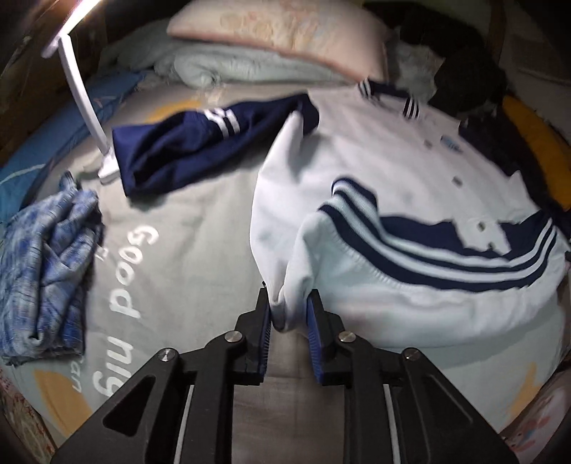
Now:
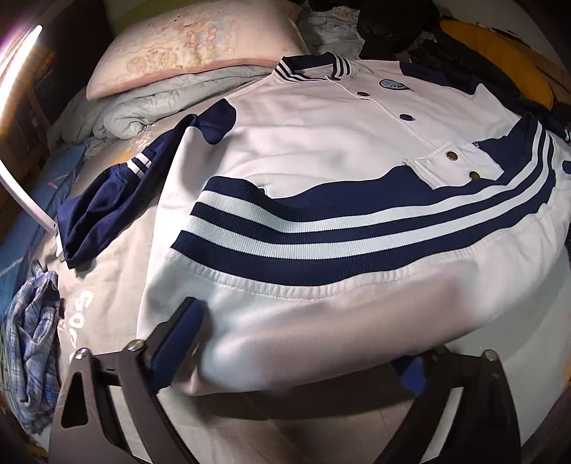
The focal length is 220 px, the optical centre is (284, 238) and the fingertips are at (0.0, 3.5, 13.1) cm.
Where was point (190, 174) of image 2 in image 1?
[292, 157]
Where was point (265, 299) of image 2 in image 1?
[372, 278]
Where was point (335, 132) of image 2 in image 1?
[408, 174]
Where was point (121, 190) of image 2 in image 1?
[203, 139]
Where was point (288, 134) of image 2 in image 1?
[371, 158]
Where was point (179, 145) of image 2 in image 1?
[284, 125]
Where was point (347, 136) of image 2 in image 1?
[416, 180]
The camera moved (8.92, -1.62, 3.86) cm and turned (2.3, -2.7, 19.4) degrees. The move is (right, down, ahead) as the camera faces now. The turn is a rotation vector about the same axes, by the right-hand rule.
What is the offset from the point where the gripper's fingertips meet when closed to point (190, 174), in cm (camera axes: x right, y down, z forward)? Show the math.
In image 1: (292, 157)
Lens distortion: too large to triangulate
Depth ≈ 19.9 cm
Right of the camera ≈ -9.4 cm
Down from the camera ≈ -6.4 cm
From the fingertips = (right, down, depth) − fingertips = (-9.4, -6.4, 19.9) − (0.0, 3.5, 13.1) = (-9.4, -9.9, 6.8) cm
Would the fingertips close on that exact spot? no
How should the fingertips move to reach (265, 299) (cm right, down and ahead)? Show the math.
In image 1: (372, 278)
Lens distortion: small
Without the rotation = (372, 278) rotated by (-2.3, 2.7, -19.4) degrees = (395, 254)
Shift in x = 395 − 265 = 130 px
Pixels from centre = 395 − 284 = 111 px
Depth = (focal length × move right − pixels from centre × move ahead) / shift = (220 × 8.92 − 111 × 3.86) / 130 = (1962.4 − 428.46) / 130 = 1533.94 / 130 = 11.8 cm
Right of the camera = (x − centre x) × depth / focal length = (265 − 284) × 11.8 / 220 = -1.0 cm
Down from the camera = (y − centre y) × depth / focal length = (299 − 238) × 11.8 / 220 = 3.3 cm
From the fingertips = (right, down, depth) − fingertips = (-1.0, 3.3, 11.8) − (0.0, 3.5, 13.1) = (-1.0, -0.2, -1.3) cm
Would the fingertips close on that exact spot? yes
